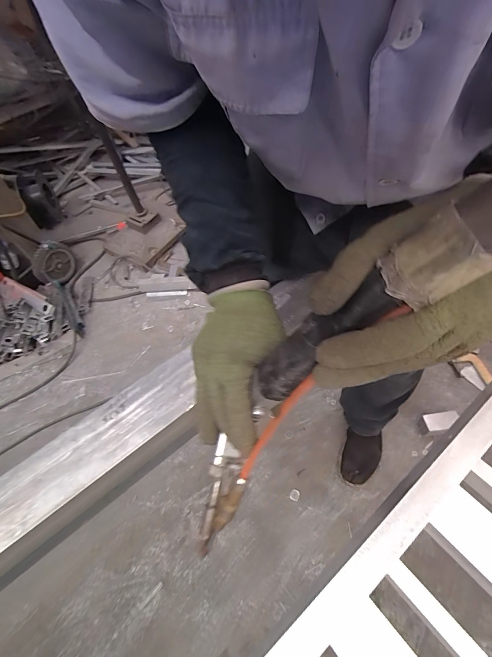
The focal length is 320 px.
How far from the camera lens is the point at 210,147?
0.333 metres

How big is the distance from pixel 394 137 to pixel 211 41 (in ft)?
0.430

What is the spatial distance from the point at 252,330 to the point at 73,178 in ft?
6.819

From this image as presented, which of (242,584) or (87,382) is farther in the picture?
(87,382)

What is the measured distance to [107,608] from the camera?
0.820 m

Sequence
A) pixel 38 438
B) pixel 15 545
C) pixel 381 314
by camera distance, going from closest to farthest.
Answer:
pixel 381 314 < pixel 15 545 < pixel 38 438

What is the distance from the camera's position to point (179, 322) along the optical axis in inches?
51.63

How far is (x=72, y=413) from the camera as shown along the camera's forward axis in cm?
113.7

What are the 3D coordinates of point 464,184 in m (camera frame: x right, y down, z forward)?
(0.157, -0.104, 0.231)

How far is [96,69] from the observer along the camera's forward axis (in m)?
0.267

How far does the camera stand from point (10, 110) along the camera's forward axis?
1858 millimetres

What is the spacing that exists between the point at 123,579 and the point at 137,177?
5.844 ft

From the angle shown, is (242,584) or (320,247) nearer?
(320,247)

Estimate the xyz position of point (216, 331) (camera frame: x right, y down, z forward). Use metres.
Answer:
(-0.032, 0.003, 0.337)

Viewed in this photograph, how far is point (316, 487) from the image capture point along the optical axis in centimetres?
92.5

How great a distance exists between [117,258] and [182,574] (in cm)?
126.6

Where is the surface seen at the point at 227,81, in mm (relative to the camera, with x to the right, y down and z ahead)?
(-12, -165, 214)

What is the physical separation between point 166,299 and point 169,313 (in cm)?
7.7

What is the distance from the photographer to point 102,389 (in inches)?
46.24

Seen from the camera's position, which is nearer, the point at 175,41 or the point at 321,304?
the point at 321,304

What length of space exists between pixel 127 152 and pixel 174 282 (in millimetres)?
1187

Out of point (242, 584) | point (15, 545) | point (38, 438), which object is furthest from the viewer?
point (38, 438)

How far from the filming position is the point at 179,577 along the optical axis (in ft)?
2.758
